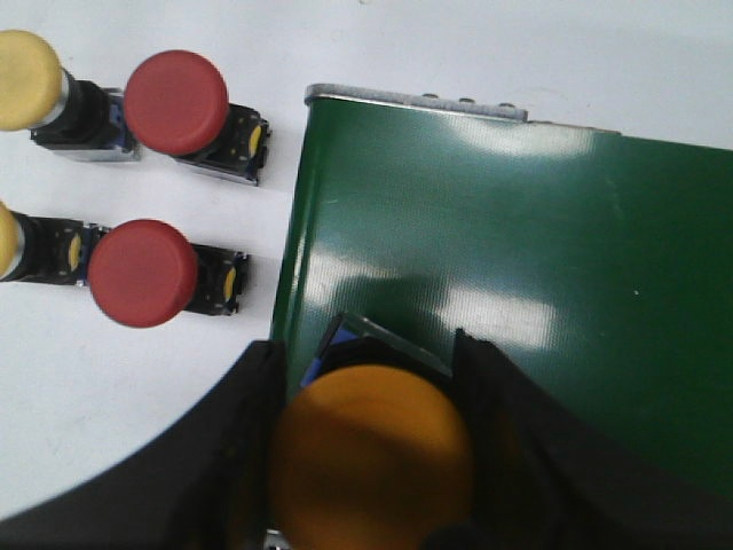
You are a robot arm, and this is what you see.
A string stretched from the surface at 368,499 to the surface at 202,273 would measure 5.8 inches.
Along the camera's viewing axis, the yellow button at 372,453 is 3.9 inches out.
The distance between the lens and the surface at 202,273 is 8.8 inches.
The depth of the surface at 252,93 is 11.0 inches.
